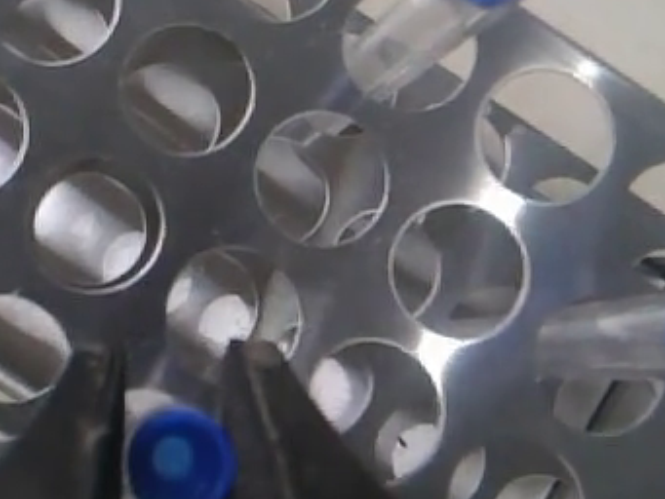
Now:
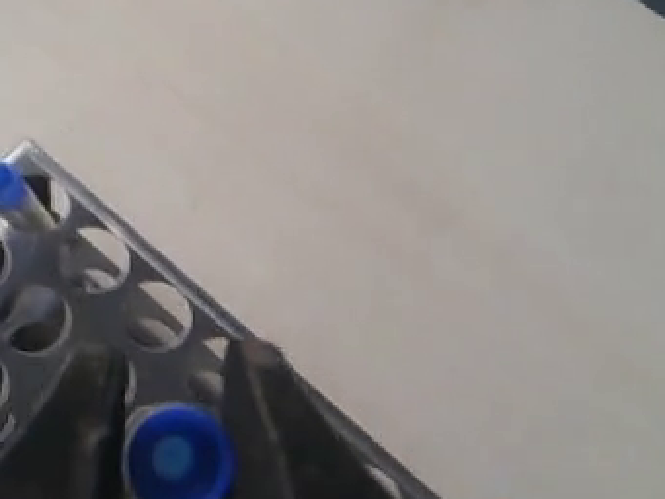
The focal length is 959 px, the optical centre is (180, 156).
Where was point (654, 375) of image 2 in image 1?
out of view
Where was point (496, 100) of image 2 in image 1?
out of view
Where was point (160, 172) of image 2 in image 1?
out of view
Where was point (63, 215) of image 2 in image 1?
out of view
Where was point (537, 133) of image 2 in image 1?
out of view
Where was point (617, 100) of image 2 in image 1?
out of view
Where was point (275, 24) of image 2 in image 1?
out of view
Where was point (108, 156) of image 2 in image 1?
out of view
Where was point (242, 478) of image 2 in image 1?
on the gripper
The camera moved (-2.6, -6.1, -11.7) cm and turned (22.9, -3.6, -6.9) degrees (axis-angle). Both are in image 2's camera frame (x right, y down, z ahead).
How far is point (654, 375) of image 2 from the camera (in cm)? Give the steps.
In image 1: out of view, so can't triangulate
Depth ≈ 38.2 cm
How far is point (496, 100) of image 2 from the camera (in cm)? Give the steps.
In image 1: out of view, so can't triangulate
Depth ≈ 43.9 cm
